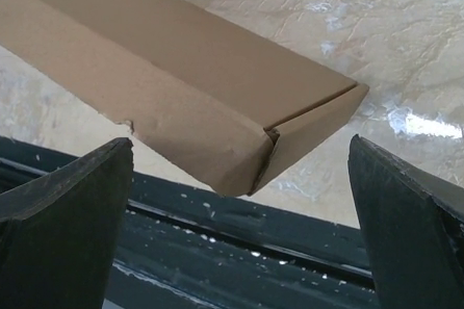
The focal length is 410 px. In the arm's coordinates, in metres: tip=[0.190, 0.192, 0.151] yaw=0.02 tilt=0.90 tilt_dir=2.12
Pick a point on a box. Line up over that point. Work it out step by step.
Box: at (232, 106)
Spot straight below the gripper: (238, 146)
Gap right in the picture ≈ -0.008 m
Gap up in the picture ≈ 0.012 m
Picture right, in the arm's axes = (cos(yaw), sin(yaw)) = (cos(0.02), sin(0.02)) = (1.000, 0.020)
Picture up, in the arm's axes = (-sin(yaw), cos(yaw)) = (-0.020, 1.000)
Move = gap right × picture right + gap up × picture up = -0.008 × (1.000, 0.020) + 0.012 × (-0.020, 1.000) = (-0.008, 0.012) m
Target = tip + move = (0.190, 0.192) + (-0.008, 0.012) = (0.182, 0.204) m
Distance to move = √((-0.008)² + 0.012²) = 0.014 m
Lined up already (within 0.02 m)? 0.014 < 0.02, so yes
